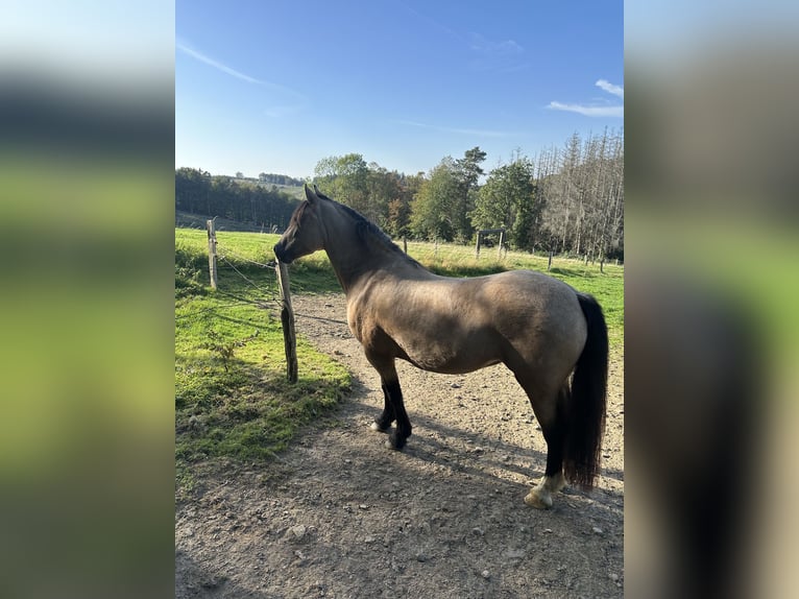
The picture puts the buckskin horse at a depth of 291 centimeters.
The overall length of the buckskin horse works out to 225 centimeters.
